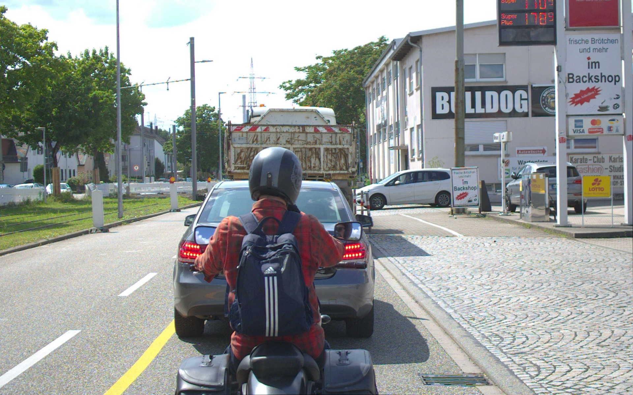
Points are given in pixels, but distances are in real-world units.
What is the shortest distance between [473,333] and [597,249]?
10.2 metres

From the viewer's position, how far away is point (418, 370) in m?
8.99

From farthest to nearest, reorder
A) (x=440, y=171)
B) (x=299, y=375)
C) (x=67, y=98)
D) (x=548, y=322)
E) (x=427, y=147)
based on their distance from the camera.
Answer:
(x=67, y=98) > (x=427, y=147) > (x=440, y=171) > (x=548, y=322) > (x=299, y=375)

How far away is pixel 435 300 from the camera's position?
13.6 metres

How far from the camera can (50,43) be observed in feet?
194

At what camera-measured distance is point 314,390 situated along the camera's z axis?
4.89 meters

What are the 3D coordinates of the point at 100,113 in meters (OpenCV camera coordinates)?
(-14.08, -5.24, 74.30)

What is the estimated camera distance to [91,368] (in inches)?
354

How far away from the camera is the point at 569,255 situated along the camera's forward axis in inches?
742

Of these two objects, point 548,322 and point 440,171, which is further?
point 440,171

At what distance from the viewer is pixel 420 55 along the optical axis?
54517 millimetres

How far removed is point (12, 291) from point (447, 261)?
7.35m

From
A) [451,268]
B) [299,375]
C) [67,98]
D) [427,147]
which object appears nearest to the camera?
[299,375]

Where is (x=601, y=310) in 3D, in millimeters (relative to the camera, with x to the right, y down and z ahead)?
(3010, 1221, 11841)

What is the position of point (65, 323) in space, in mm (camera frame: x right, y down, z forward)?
(-2579, 1342, 11705)

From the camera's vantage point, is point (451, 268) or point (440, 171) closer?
point (451, 268)

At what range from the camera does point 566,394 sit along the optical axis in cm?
774

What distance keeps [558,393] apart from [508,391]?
43 centimetres

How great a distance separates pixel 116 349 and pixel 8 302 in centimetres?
425

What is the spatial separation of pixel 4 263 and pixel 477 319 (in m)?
11.3

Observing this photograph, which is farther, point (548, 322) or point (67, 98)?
point (67, 98)

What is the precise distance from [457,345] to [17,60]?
52.0 m

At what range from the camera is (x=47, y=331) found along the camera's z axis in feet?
36.6
